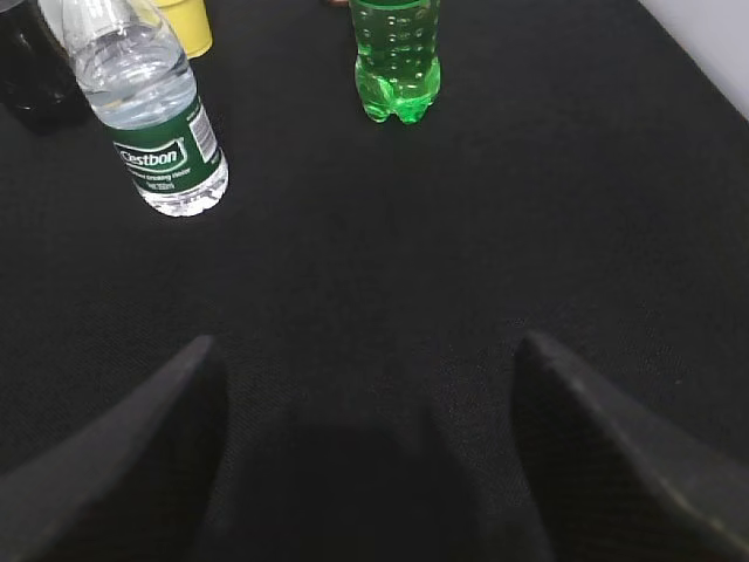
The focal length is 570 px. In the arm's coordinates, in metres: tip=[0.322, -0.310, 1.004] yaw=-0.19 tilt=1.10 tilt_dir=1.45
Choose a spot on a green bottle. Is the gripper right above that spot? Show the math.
Green bottle: pixel (397, 60)
Where the gripper would land: (415, 554)
Offset right in the picture ~ 0.008 m (measured parallel to the ground, though from here the point appears left of the landing spot)
Offset up in the picture ~ 0.280 m
Picture right, in the arm's axes = (cos(yaw), sin(yaw)) = (cos(-0.19), sin(-0.19)) = (0.982, -0.189)
Picture up, in the arm's axes = (-sin(yaw), cos(yaw)) = (0.189, 0.982)
Move = offset right * picture right + offset up * picture up = 0.008 * (0.982, -0.189) + 0.280 * (0.189, 0.982) = (0.061, 0.273) m
New position = tip + move = (0.322, -0.310) + (0.061, 0.273) = (0.383, -0.037) m
Distance to move = sqrt(0.061**2 + 0.273**2) = 0.280 m
Lined up (within 0.02 m)? 0.280 >= 0.02, so no
